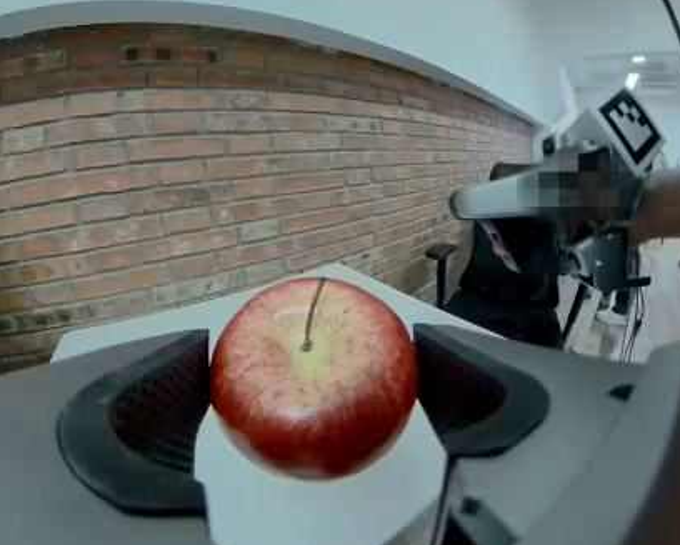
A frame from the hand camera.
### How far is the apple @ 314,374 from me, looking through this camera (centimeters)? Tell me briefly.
Close to 6.8 cm.

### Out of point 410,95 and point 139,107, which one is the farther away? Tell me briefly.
I'd go with point 410,95.

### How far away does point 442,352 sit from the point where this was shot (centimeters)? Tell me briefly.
Somewhere near 7.5 cm.

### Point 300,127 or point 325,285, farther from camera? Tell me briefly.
Farther: point 300,127

